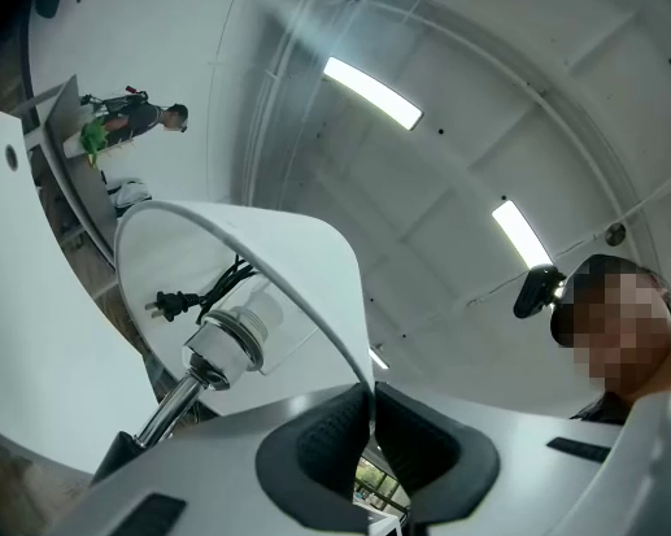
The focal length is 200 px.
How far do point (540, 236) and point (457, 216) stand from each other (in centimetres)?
108.5

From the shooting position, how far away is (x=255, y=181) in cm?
322.9

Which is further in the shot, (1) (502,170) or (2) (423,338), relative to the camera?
(2) (423,338)

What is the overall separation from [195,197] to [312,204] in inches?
87.66

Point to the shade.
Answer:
(303, 256)

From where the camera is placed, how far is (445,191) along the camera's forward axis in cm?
224.5

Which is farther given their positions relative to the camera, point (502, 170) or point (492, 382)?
point (492, 382)

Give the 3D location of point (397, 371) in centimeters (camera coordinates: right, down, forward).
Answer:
(156.4, 270.9, 450.9)

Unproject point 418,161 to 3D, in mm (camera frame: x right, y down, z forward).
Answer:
(1055, -1446, 2317)

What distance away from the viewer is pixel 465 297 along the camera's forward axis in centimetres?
264.1

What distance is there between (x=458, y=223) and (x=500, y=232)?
559mm

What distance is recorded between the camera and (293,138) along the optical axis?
127.39 inches

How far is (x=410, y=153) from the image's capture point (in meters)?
2.34

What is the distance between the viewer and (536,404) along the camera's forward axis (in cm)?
201.1

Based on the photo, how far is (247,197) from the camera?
359.3cm

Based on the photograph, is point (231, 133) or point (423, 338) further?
point (423, 338)

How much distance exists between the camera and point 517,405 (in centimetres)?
234.1

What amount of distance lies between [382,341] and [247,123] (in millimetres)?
5139
